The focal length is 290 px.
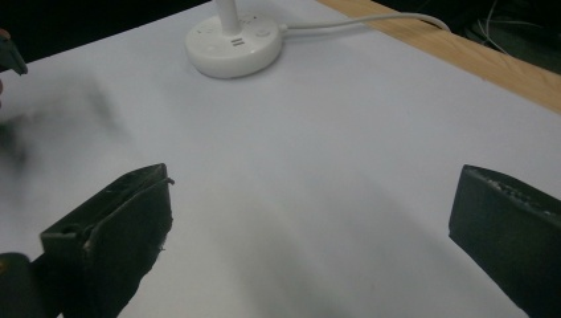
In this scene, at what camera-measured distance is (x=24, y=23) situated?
426mm

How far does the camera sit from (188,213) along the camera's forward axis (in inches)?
8.90

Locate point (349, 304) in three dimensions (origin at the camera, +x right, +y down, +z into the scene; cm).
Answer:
(4.4, 9.0, 17.8)

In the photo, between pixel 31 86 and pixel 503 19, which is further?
pixel 503 19

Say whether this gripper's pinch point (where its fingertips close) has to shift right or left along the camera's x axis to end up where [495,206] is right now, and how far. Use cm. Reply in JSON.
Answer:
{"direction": "right", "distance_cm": 4.6}

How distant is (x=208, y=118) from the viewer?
11.53 inches

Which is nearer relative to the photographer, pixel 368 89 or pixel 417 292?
pixel 417 292

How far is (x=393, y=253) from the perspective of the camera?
0.195m

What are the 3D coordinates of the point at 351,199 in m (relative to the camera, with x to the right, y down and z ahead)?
(0.056, 0.031, 0.224)

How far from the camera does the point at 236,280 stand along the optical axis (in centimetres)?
19.2

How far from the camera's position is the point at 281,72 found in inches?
13.14

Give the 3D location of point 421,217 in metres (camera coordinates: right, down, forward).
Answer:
(0.104, 0.043, 0.210)

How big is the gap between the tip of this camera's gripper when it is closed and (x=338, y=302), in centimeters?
10.9

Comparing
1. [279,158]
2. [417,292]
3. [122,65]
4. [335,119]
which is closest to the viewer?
[417,292]

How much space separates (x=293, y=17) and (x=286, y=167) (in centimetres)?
27.6

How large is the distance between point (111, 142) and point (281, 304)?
0.222m

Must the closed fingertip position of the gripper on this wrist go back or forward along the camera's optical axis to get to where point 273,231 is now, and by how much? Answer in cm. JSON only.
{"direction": "forward", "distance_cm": 10.0}

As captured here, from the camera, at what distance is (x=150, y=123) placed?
29.4 cm

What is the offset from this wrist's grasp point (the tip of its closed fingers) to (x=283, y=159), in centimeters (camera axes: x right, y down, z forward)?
(-0.5, -0.8, 14.1)

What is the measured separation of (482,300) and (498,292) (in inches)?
0.47

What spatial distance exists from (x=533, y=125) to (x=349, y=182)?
0.593 ft

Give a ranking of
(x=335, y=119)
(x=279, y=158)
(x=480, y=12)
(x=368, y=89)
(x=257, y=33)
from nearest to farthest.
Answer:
(x=279, y=158)
(x=335, y=119)
(x=368, y=89)
(x=257, y=33)
(x=480, y=12)

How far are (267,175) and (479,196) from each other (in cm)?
17.9

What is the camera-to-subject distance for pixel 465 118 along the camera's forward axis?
26.8 cm

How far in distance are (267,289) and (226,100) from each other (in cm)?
19.9

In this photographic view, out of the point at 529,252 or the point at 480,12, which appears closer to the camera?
the point at 529,252

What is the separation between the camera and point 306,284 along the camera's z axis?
0.614 feet
